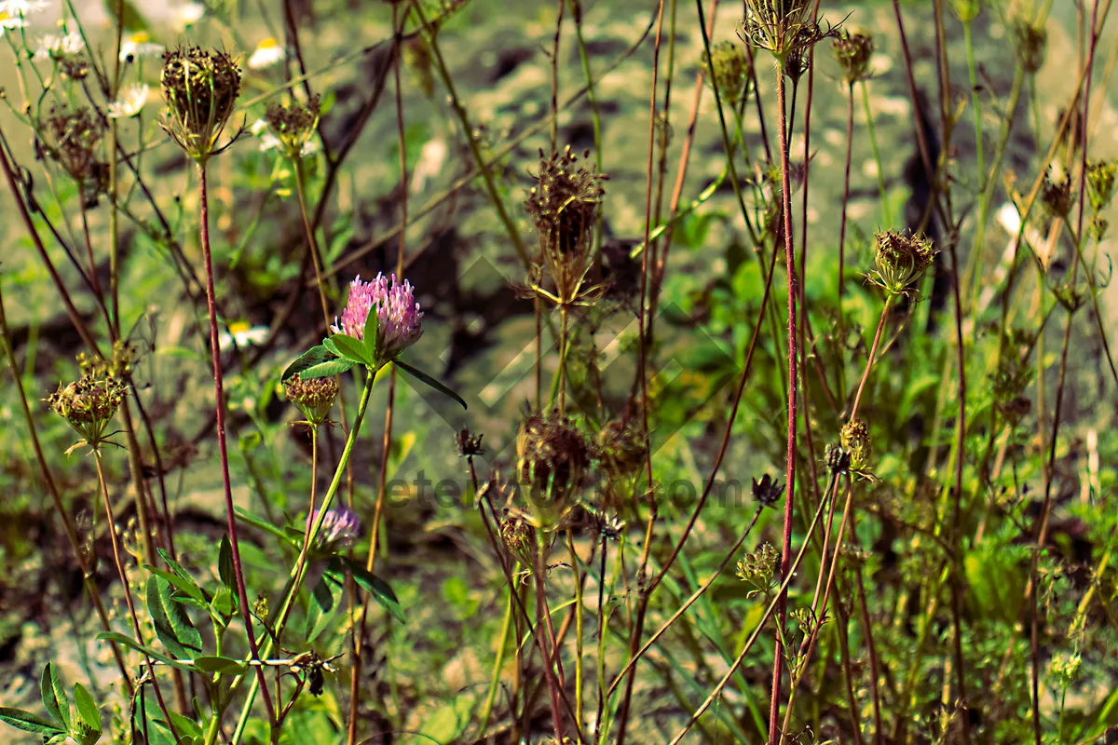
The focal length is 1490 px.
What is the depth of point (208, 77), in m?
0.47
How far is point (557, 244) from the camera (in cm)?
48.0
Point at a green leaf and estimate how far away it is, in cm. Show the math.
Position in the image: (143, 649)
Endpoints: (101, 632), (192, 670)
Apparent size = √((192 − 101)² + (670 − 632)²) = 99 px
True size ≈ 3.0 cm
Depth = focal length × true size ÷ apparent size = 1490 × 3.0 ÷ 99 = 45.2 cm
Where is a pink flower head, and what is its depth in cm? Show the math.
Position in the image: (387, 314)
Endpoints: (348, 296), (420, 335)
Apparent size = √((420 − 348)² + (335 − 296)²) = 82 px
True size ≈ 2.6 cm
Depth = focal length × true size ÷ apparent size = 1490 × 2.6 ÷ 82 = 47.2 cm
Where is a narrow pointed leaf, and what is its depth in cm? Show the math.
Position in the image: (171, 620)
Endpoints: (149, 577), (190, 656)
Apparent size = √((190 − 149)² + (656 − 577)²) = 89 px
True size ≈ 3.2 cm
Depth = focal length × true size ÷ apparent size = 1490 × 3.2 ÷ 89 = 53.6 cm
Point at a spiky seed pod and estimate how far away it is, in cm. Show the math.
Position in the image: (565, 222)
Endpoints: (564, 149), (566, 304)
Apparent size = √((566 − 564)² + (304 − 149)²) = 155 px
True size ≈ 5.0 cm
Depth = focal length × true size ÷ apparent size = 1490 × 5.0 ÷ 155 = 48.1 cm
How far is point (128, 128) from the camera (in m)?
0.71
